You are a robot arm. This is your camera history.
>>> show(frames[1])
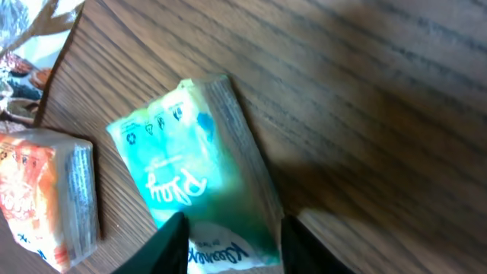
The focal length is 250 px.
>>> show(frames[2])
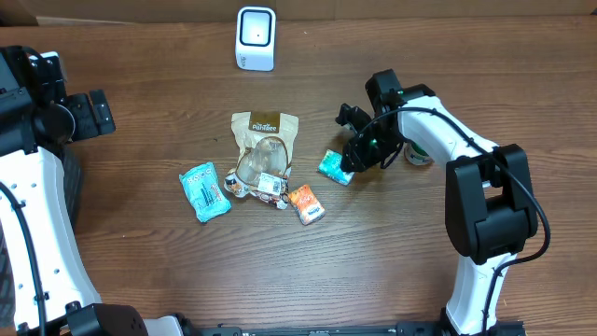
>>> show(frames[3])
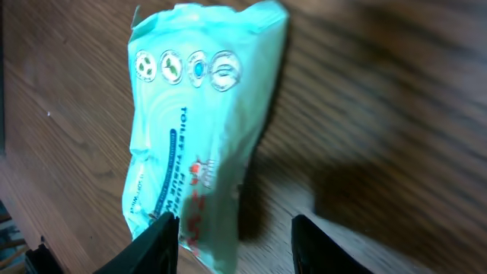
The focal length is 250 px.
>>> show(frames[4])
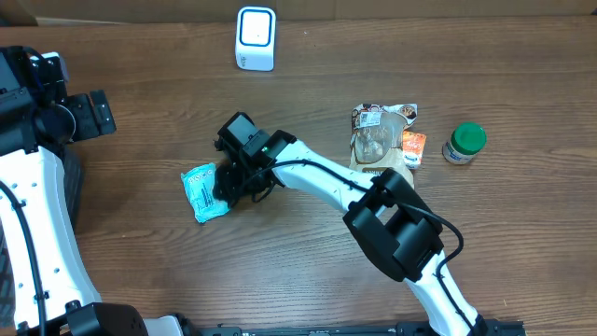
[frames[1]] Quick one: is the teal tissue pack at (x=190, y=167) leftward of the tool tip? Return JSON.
{"estimate": true}
